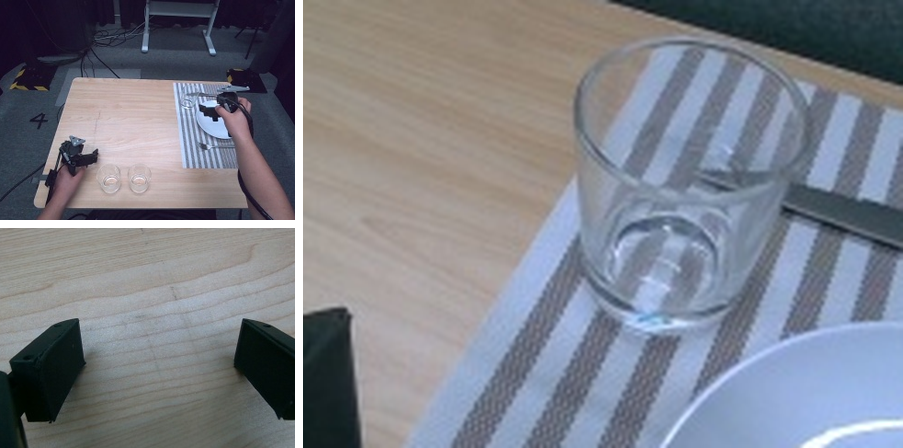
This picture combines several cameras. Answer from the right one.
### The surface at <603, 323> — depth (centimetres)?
Around 28.5 cm.

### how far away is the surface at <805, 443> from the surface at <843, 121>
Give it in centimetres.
Best guess: 17.1 cm.

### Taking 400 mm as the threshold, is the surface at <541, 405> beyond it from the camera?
no

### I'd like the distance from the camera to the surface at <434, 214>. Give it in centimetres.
That's 31.5 cm.

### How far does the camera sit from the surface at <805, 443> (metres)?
About 0.249 m.

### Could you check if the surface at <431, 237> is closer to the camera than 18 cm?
no

